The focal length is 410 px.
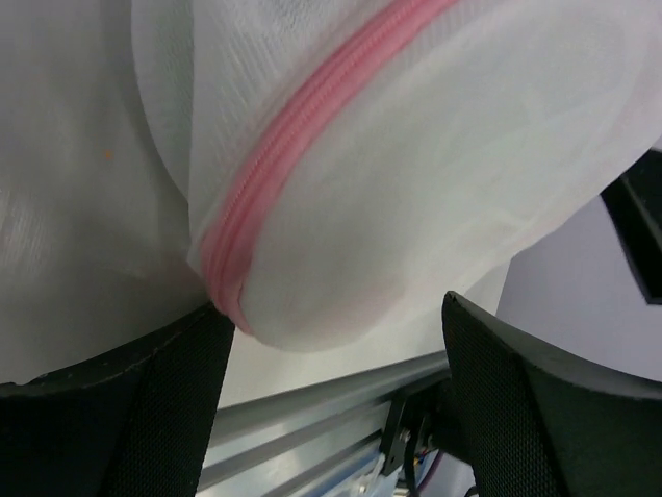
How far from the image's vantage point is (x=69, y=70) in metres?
0.094

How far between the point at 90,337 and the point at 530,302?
0.642 m

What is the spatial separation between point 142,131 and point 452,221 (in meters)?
0.100

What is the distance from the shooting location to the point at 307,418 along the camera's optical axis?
0.720ft

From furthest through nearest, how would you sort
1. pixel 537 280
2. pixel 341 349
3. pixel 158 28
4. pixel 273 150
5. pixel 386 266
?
pixel 537 280
pixel 341 349
pixel 386 266
pixel 158 28
pixel 273 150

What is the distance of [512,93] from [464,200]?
0.036 m

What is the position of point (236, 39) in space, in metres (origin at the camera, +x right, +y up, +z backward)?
(-0.019, 0.042, -0.081)

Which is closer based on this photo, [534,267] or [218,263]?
[218,263]

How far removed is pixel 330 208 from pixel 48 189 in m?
0.067

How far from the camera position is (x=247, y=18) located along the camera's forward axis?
3.13 inches

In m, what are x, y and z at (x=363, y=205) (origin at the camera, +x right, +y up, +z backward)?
(0.009, 0.011, -0.109)

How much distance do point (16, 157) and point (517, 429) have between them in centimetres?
12.3

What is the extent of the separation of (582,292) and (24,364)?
66.4 cm

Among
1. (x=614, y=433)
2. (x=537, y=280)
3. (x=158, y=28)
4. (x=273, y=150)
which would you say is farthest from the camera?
(x=537, y=280)

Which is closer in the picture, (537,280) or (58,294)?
(58,294)

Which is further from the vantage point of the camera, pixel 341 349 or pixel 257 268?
pixel 341 349

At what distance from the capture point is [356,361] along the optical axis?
0.840ft

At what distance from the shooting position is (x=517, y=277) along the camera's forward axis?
640mm

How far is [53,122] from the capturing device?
9.4cm

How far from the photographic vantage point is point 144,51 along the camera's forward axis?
0.348 feet

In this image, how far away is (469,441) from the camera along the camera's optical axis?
0.115 metres

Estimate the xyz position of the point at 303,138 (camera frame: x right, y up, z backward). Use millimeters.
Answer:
(-6, 23, -87)

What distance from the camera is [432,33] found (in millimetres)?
86
